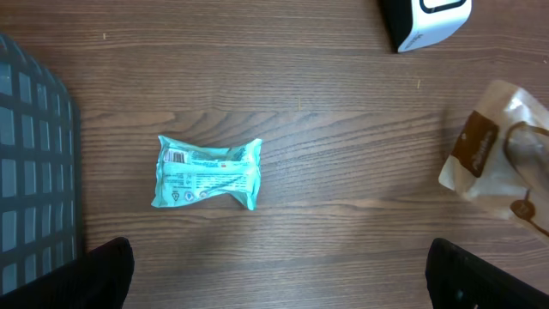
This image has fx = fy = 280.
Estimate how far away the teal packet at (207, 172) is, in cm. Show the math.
Actual span ≈ 12.3 cm
Endpoints: (156, 171), (260, 175)
Span in the image = √((260 − 156)² + (175 − 171)²) = 104 px
Depth = focal length × actual span / span in the image = 280 × 12.3 / 104 = 33.1 cm
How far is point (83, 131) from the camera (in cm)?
33.2
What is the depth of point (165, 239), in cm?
33.7
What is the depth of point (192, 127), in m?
0.352
